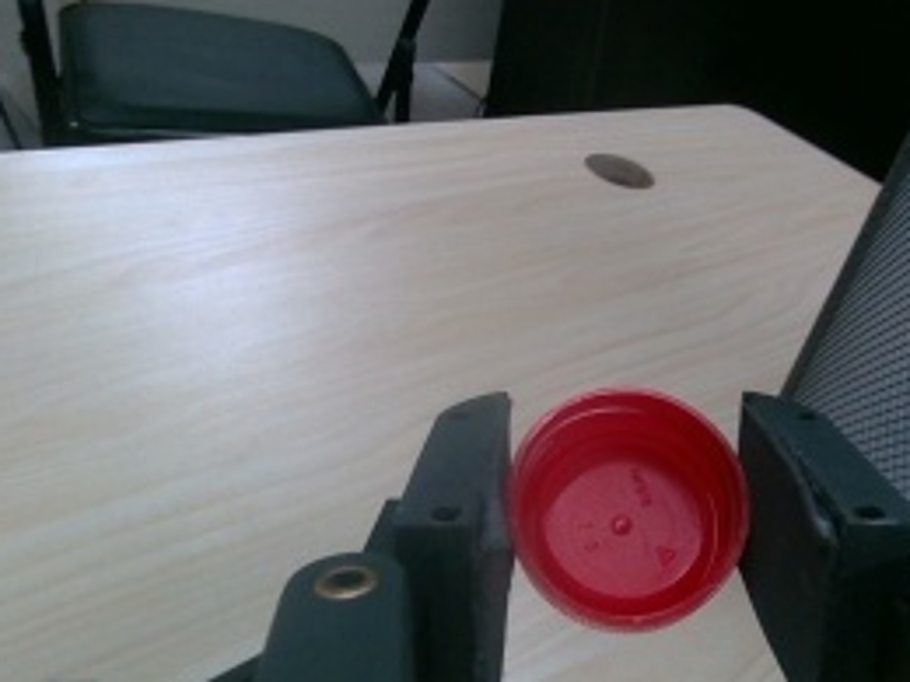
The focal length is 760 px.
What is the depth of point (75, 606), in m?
0.203
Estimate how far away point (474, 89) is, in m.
2.013
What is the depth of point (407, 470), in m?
0.268
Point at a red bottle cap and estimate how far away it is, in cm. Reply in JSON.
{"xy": [628, 494], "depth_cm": 9.8}
